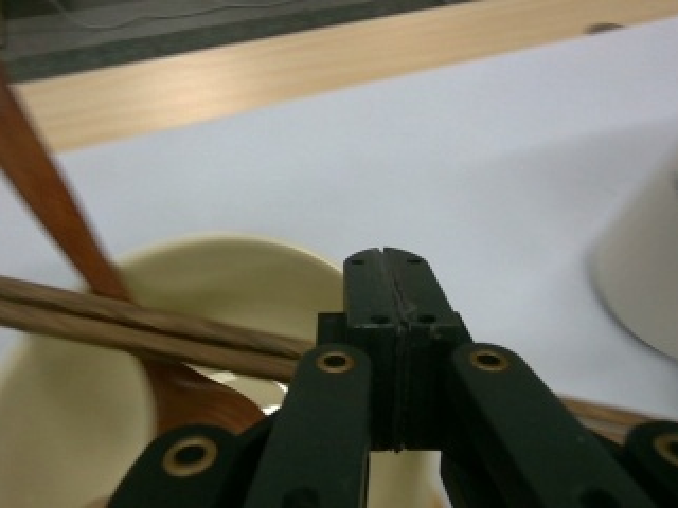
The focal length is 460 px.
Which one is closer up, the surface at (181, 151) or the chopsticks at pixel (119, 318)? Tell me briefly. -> The chopsticks at pixel (119, 318).
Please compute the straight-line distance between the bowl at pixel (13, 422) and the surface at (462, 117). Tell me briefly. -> I'd say 269mm.
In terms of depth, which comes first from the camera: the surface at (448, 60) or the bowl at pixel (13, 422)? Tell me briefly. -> The bowl at pixel (13, 422) is the nearer one.
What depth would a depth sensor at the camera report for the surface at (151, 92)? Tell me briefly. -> Roughly 317mm.
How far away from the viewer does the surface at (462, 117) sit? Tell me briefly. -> It's roughly 289mm from the lens.
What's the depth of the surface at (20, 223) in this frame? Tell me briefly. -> Approximately 235mm.
